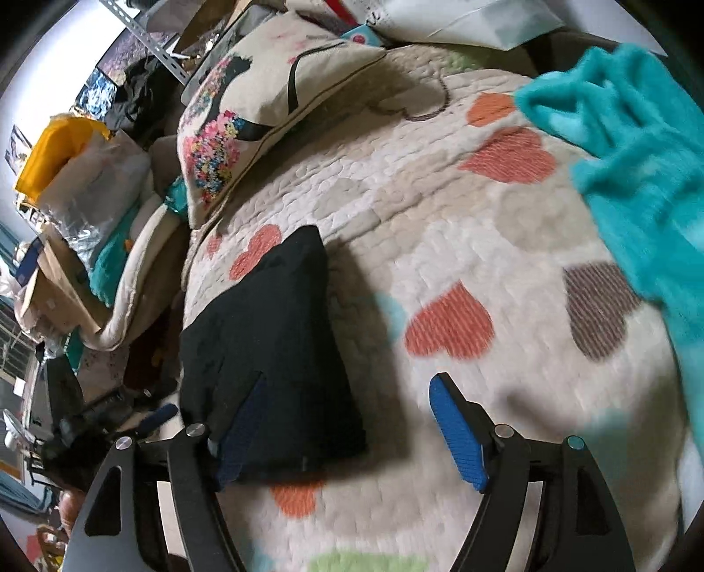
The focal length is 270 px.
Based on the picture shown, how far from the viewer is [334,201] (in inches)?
11.78

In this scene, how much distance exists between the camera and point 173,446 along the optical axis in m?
0.062

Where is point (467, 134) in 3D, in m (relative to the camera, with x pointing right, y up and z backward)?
(0.129, 0.184, -0.233)

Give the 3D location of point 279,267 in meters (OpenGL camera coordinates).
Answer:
(-0.055, 0.029, -0.209)

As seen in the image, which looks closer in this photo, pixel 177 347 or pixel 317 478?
pixel 317 478

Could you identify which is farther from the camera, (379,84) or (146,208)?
(146,208)

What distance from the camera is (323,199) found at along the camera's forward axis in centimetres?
31.1

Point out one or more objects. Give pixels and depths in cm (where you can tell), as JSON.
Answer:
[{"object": "teal fuzzy cloth", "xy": [637, 175]}, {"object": "black pants", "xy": [273, 352], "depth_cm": 16.7}, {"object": "printed cushion", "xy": [263, 110], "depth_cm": 27.0}]

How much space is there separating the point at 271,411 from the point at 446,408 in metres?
0.100

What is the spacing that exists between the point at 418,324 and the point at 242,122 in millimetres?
335

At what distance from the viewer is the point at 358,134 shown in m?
0.320

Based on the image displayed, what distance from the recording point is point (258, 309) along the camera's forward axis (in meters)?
0.194

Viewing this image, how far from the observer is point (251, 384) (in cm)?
10.4

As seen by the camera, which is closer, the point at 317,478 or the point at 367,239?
the point at 317,478

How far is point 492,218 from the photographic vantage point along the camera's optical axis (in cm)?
19.3

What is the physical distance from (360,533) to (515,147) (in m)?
0.358

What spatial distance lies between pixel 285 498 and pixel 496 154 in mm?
364

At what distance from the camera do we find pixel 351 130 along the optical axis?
1.072ft
